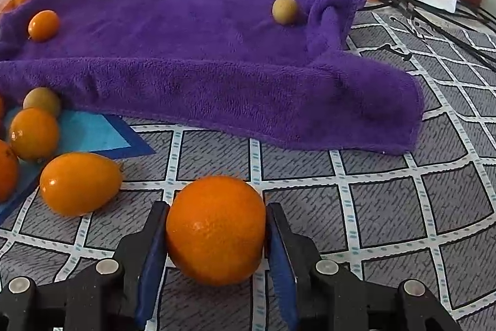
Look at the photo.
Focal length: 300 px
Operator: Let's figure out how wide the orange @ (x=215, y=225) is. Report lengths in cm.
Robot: I'd put it at 3.5 centimeters.
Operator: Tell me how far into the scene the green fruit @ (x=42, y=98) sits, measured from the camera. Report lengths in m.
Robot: Somewhere near 0.174 meters.
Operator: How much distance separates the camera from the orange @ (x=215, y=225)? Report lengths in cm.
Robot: Roughly 9.6 centimeters from the viewpoint.
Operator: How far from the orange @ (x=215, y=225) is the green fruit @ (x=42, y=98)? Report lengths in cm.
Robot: Close to 14.9 centimeters.
